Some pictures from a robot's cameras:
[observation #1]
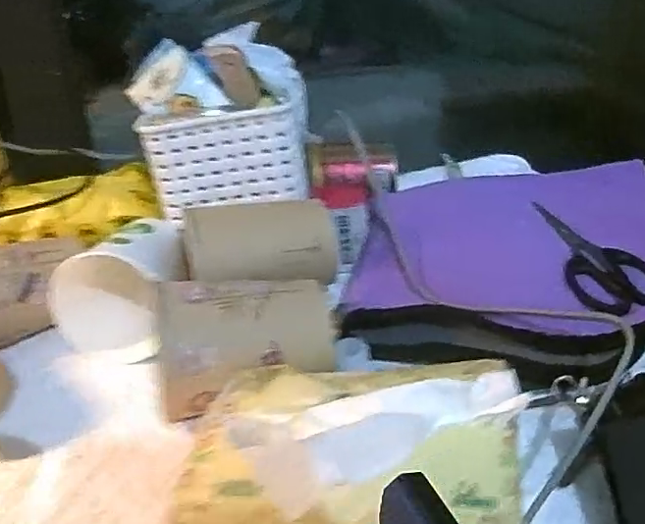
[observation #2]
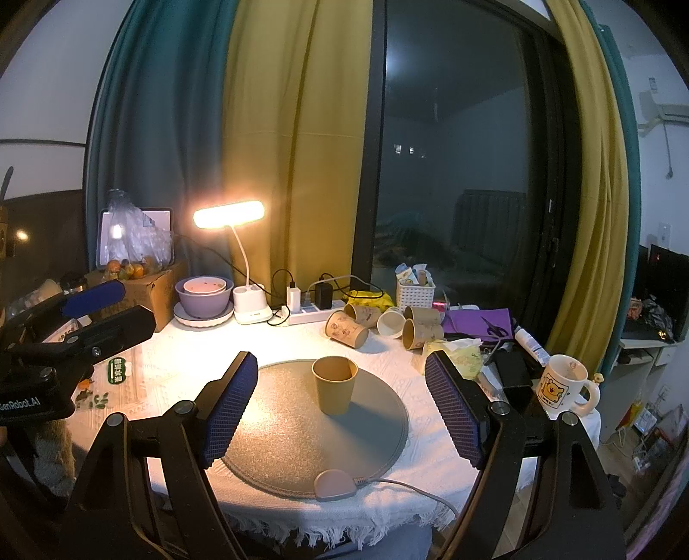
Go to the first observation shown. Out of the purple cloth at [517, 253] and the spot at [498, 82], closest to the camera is the purple cloth at [517, 253].
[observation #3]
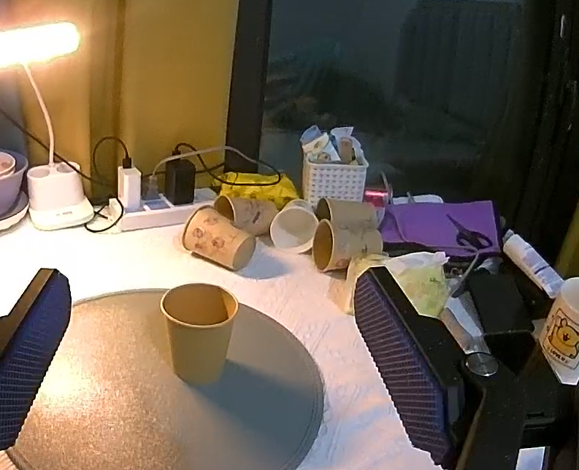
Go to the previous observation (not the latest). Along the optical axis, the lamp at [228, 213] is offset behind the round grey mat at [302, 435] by 0.174 meters.
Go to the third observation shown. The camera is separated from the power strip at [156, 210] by 0.691 meters.
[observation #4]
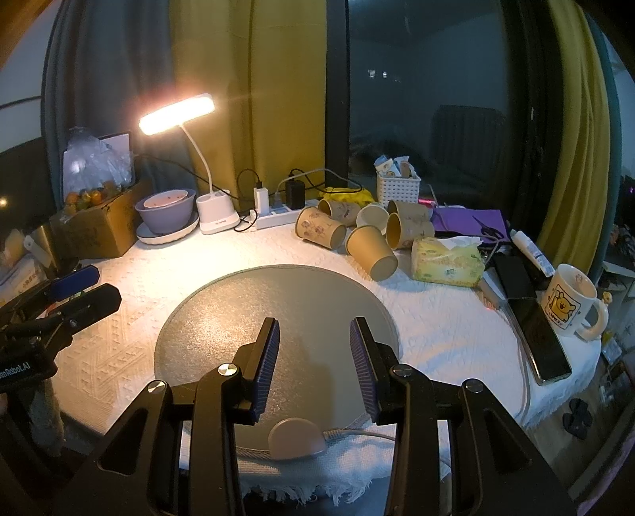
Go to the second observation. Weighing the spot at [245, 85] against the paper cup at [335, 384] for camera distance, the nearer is the paper cup at [335, 384].
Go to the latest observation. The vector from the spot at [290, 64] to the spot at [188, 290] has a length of 0.517 meters.
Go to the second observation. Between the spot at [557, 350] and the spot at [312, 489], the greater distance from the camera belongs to the spot at [557, 350].
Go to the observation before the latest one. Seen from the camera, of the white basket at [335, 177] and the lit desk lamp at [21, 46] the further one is the white basket.
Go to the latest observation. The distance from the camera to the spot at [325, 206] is 0.539 meters.
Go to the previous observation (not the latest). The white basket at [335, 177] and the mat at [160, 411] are 0.466 meters apart.
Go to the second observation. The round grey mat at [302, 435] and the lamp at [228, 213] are 0.447 meters apart.
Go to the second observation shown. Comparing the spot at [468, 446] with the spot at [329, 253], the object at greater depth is the spot at [329, 253].
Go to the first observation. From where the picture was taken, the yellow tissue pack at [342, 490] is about 0.183 meters away.
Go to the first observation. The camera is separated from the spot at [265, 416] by 0.218 meters.
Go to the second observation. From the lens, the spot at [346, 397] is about 0.378 meters away.
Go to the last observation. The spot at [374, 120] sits 0.606 meters from the camera.
